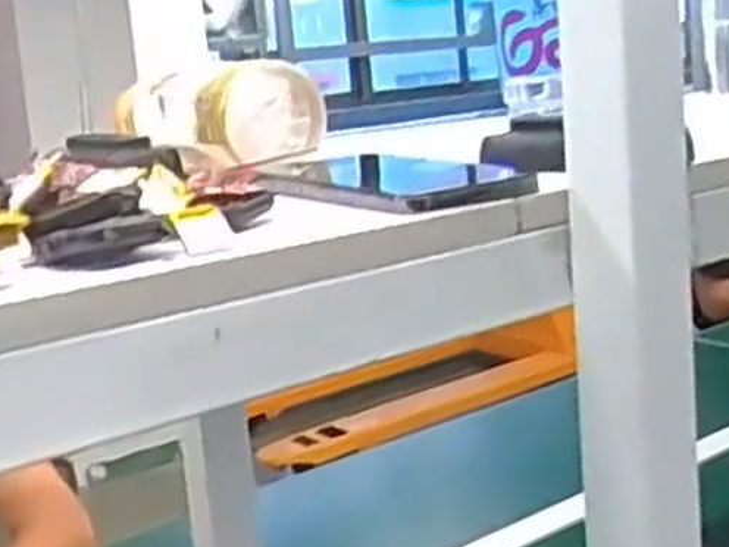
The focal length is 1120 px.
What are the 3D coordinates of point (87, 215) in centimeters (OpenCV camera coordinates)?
(-10.5, -2.2, 43.5)

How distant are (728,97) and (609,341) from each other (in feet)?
1.660

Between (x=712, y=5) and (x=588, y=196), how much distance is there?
1.658 feet

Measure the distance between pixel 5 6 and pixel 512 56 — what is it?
7.836 ft

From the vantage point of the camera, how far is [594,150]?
0.488 m

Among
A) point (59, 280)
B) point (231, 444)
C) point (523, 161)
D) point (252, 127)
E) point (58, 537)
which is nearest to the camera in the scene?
point (59, 280)

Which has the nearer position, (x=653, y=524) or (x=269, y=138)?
(x=653, y=524)

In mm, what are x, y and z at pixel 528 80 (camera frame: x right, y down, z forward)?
(92, -108, 615)

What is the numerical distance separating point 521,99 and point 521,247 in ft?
0.453

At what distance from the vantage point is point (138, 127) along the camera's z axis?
70.1 centimetres

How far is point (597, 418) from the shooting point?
0.515 meters

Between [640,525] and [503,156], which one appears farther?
[503,156]

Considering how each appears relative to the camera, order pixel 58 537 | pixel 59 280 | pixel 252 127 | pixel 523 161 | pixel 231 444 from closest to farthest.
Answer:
pixel 59 280 < pixel 523 161 < pixel 252 127 < pixel 231 444 < pixel 58 537

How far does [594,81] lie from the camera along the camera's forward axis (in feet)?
1.575

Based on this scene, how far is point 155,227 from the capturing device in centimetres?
41.4

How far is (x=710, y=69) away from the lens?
92.3 cm

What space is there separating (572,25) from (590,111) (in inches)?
1.51

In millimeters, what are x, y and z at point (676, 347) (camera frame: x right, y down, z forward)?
(141, 34, 495)

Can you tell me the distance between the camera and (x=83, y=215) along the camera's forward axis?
43.5 centimetres

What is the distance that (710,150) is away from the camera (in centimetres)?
102.2

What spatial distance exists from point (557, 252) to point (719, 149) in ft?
1.855

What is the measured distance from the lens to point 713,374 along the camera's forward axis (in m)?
1.559

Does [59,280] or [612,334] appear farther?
[612,334]
